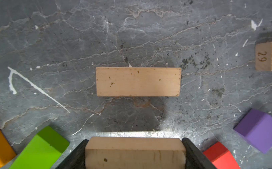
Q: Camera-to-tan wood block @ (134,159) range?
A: approximately 0.082 m
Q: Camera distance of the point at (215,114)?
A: approximately 0.121 m
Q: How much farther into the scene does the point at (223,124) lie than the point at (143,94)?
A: approximately 0.023 m
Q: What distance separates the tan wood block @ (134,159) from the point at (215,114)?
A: approximately 0.097 m
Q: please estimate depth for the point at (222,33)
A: approximately 0.110 m
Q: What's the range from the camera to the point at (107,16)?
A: approximately 0.104 m
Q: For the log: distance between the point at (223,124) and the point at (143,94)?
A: approximately 0.098 m
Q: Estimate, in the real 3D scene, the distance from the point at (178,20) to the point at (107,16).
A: approximately 0.068 m
